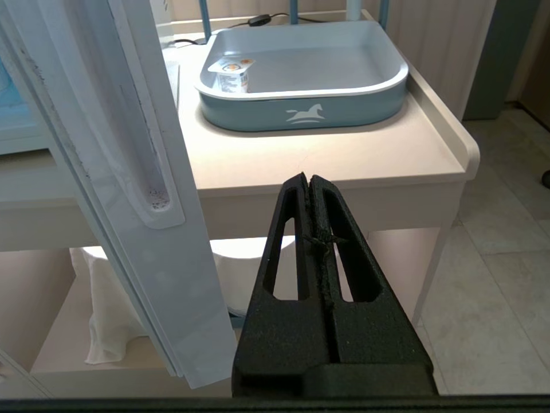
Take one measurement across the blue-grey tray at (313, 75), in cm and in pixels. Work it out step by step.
True span ≈ 32.9 cm
Opposite edges: (194, 83), (408, 69)
Span in the image = √((408 − 194)² + (83 − 69)²) = 214 px
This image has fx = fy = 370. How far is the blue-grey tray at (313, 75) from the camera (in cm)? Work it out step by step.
Depth = focal length × true span ÷ span in the image = 370 × 32.9 ÷ 214 = 56.9 cm
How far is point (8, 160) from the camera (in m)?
0.533
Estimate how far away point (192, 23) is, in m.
0.952
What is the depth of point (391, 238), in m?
0.785
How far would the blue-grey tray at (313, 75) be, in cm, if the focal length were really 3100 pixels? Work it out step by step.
Depth = focal length × true span ÷ span in the image = 3100 × 32.9 ÷ 214 = 476.6 cm
